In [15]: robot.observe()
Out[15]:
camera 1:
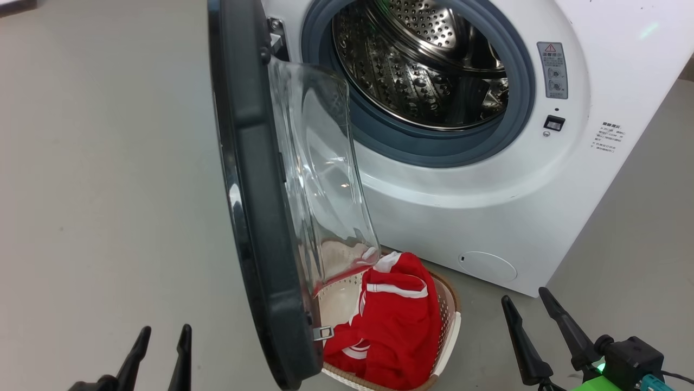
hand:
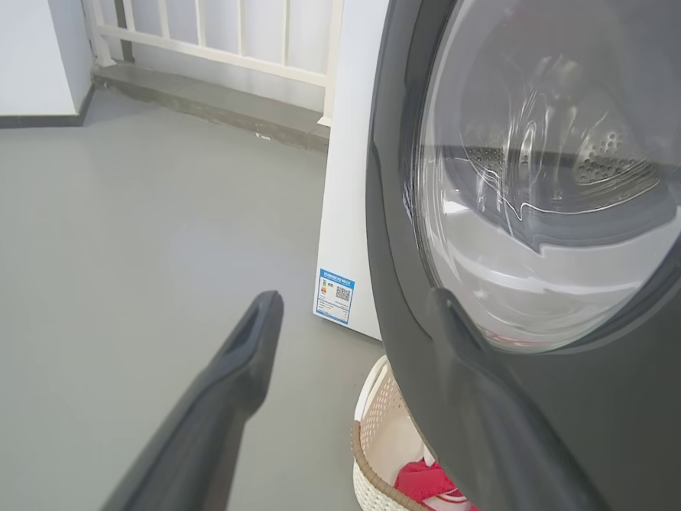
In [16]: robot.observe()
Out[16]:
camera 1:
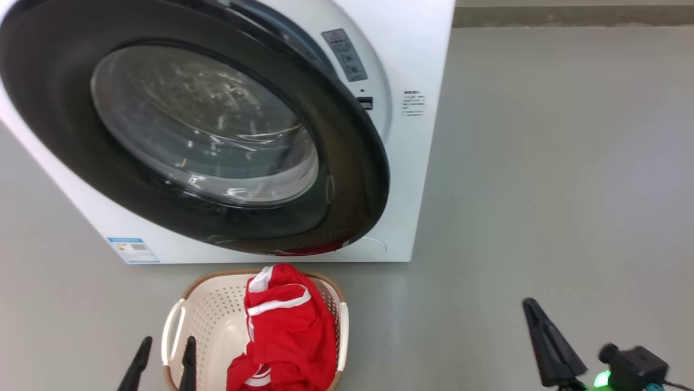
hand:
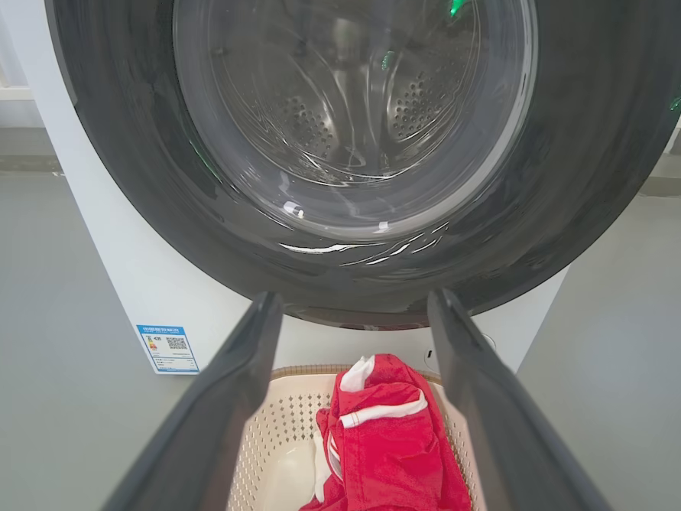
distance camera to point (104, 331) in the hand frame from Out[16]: 0.732 m
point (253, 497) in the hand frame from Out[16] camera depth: 0.480 m
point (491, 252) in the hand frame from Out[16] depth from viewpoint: 0.393 m
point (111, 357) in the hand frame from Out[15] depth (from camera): 0.644 m
